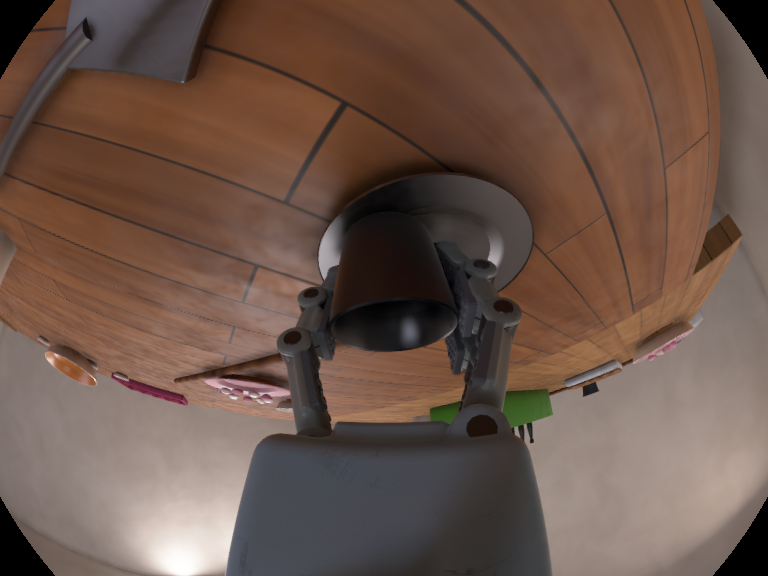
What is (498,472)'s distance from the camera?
41 mm

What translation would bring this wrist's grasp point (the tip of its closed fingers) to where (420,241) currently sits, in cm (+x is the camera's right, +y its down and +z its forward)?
(1.0, -1.7, -3.5)

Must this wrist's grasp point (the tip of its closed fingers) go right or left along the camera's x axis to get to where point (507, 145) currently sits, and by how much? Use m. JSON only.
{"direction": "right", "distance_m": 0.052}

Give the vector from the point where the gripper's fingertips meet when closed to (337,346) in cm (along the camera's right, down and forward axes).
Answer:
(-5.3, 6.2, 11.5)

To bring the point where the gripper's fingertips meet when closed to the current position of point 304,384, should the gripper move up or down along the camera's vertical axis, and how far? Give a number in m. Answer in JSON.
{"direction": "down", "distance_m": 0.036}

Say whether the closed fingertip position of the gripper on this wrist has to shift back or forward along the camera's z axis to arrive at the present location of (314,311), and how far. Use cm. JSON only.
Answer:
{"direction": "back", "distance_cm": 3.0}

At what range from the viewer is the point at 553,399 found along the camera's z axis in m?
1.472

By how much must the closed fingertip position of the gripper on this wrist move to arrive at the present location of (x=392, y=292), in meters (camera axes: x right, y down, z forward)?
(-0.002, 0.004, -0.056)

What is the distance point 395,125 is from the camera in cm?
9.3

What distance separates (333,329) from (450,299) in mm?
50

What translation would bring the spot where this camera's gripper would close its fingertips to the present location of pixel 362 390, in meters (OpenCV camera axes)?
(-0.051, 0.219, 0.381)

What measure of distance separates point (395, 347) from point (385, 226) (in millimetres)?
62

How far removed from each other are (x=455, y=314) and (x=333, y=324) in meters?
0.049

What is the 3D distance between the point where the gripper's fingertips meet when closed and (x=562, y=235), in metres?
0.124

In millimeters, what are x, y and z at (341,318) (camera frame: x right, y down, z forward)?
(-20, 14, 122)

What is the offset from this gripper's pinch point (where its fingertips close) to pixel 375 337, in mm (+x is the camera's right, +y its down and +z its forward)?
(-10, 29, -11)

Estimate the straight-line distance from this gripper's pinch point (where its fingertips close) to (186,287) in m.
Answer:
0.174

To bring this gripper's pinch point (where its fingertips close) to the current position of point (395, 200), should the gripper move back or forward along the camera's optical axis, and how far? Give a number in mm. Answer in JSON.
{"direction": "back", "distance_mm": 29}

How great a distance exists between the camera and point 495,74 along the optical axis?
0.072 m

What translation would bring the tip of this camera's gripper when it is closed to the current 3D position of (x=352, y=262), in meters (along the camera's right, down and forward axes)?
(-0.018, -0.007, -0.040)
